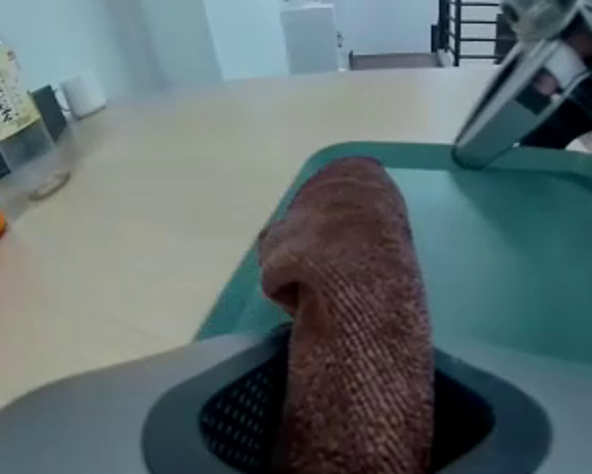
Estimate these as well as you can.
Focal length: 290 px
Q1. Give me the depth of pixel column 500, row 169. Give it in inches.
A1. 7.4

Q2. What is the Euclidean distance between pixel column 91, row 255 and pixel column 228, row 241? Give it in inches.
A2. 4.6

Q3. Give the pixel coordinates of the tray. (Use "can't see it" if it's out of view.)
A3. column 577, row 257

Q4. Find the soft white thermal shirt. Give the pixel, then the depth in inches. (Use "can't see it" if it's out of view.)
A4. can't see it

